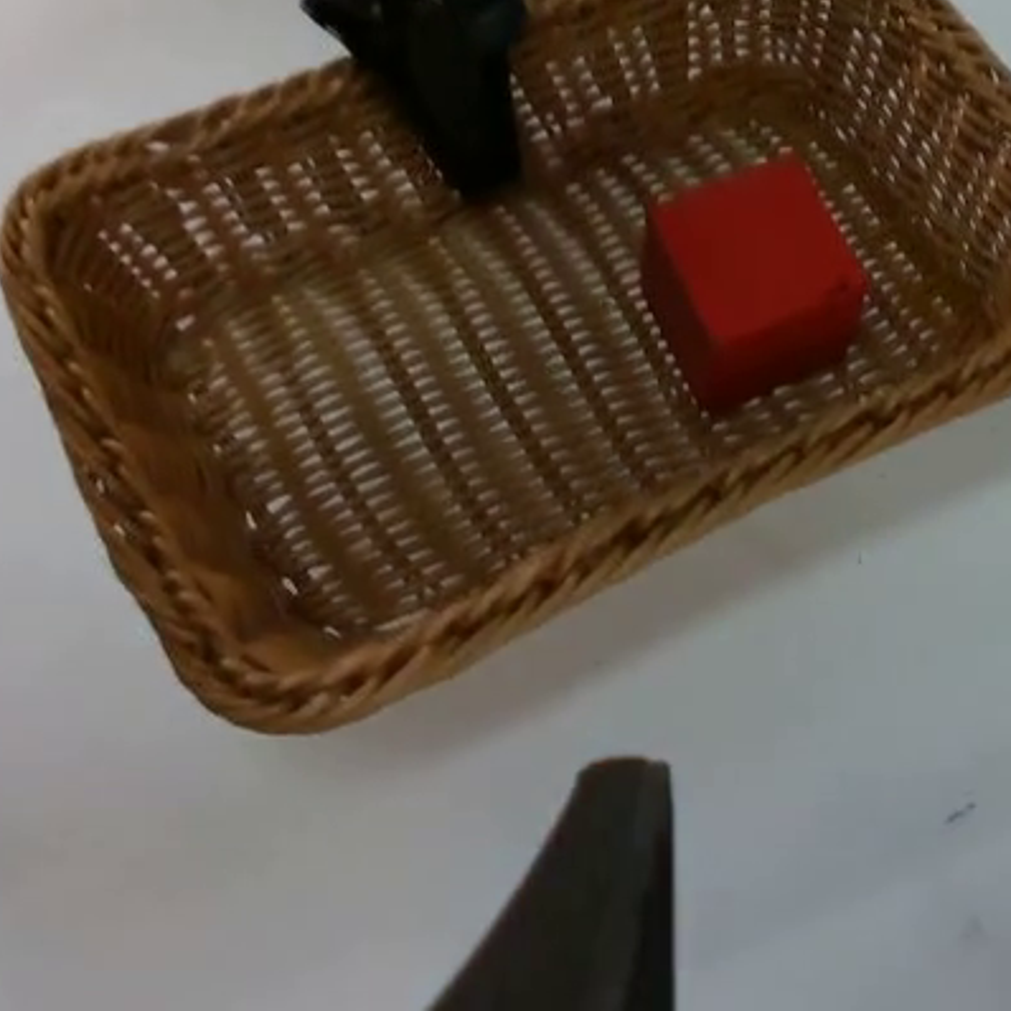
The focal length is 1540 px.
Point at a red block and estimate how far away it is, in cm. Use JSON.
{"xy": [753, 275], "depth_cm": 51.8}
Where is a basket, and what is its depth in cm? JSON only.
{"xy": [374, 415], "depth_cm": 55.2}
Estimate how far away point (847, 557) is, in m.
0.560
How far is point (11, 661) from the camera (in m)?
0.509
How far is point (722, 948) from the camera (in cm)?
47.7
